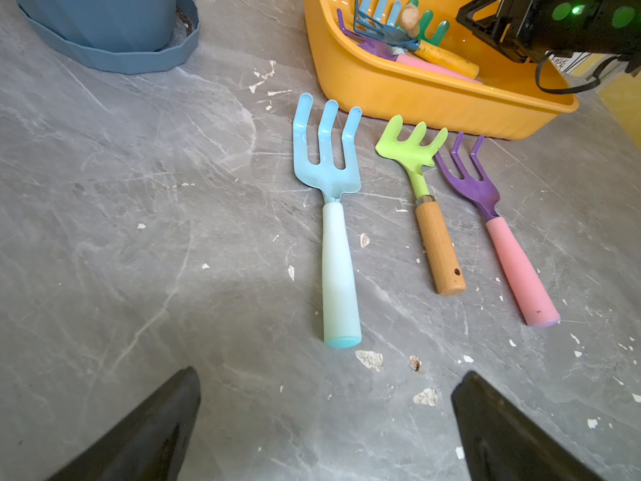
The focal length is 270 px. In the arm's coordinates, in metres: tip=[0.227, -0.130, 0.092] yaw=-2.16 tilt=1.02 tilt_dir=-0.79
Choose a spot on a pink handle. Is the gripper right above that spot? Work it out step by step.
Pink handle: at (540, 313)
Where the gripper would land: (277, 389)
Gap right in the image ≈ 0.224 m
Gap up in the image ≈ 0.056 m
Image right, in the arm's axes = (cos(yaw), sin(yaw)) = (cos(-2.16), sin(-2.16)) = (-0.556, -0.831)
Image up, in the arm's axes = (-sin(yaw), cos(yaw)) = (0.831, -0.556)
Move = gap right × image right + gap up × image up = 0.224 × (-0.556, -0.831) + 0.056 × (0.831, -0.556) = (-0.078, -0.217) m
Target = tip + move = (0.227, -0.130) + (-0.078, -0.217) = (0.149, -0.347) m
Distance to move = √((-0.078)² + (-0.217)²) = 0.231 m
Lined up (within 0.02 m)? 0.231 ≥ 0.02, so no
